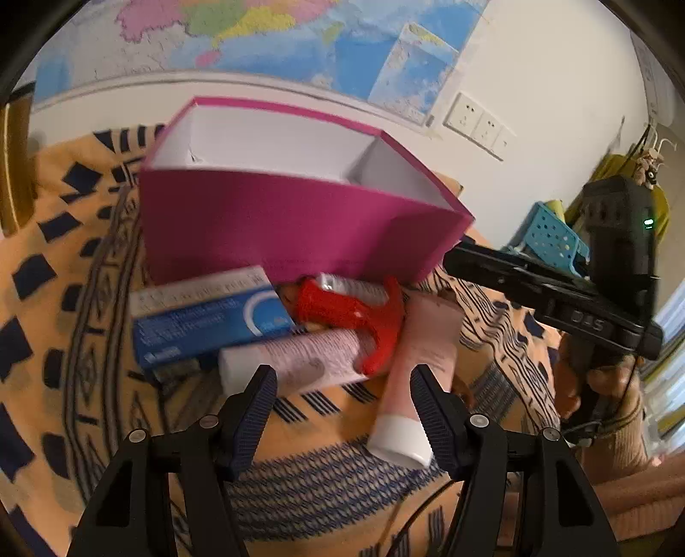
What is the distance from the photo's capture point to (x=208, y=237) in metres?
0.160

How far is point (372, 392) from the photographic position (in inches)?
7.52

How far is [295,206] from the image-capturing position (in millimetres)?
165

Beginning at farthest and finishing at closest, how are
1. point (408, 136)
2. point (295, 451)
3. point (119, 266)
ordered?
1. point (408, 136)
2. point (119, 266)
3. point (295, 451)

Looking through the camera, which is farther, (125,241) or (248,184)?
(125,241)

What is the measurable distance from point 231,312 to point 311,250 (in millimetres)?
80

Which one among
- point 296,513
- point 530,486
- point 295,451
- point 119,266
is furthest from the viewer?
point 119,266

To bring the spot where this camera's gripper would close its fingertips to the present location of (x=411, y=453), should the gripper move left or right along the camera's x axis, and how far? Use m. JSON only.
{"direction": "right", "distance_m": 0.040}

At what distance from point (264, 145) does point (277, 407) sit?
1.130ft

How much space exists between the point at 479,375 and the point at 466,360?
0.074ft

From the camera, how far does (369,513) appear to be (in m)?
0.127

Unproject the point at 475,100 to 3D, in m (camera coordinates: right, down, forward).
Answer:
(0.275, -0.422, 0.381)

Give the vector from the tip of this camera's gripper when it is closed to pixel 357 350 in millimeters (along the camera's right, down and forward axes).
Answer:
(10, 0, 58)

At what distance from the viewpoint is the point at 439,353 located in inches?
7.51

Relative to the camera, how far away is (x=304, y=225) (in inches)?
7.15

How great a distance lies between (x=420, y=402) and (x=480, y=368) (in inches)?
7.55

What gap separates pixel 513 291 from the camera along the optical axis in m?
0.126

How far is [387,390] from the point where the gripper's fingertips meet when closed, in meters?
0.053

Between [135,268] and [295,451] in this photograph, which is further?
[135,268]

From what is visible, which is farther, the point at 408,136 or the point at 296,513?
the point at 408,136

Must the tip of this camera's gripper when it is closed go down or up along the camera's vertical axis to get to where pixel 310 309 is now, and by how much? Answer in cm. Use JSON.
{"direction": "up", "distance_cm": 2.9}

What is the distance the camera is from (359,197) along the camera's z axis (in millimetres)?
175

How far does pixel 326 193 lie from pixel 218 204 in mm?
71

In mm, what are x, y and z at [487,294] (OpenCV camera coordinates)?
(220, -11, 360)

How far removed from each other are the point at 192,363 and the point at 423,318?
0.184m

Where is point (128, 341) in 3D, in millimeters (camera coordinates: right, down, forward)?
(-153, 28, 139)

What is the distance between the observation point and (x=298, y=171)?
0.376 metres
